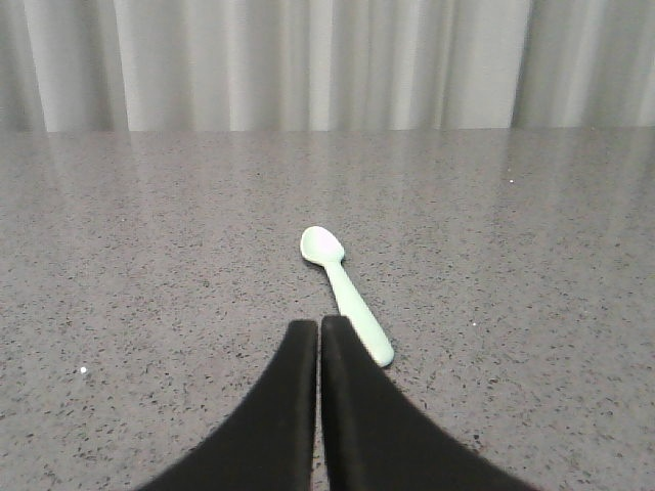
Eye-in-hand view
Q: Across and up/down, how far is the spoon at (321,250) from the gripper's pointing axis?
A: right by 8 millimetres, down by 84 millimetres
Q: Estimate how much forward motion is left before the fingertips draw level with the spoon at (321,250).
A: 241 millimetres
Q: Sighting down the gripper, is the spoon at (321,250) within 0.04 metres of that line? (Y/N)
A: N
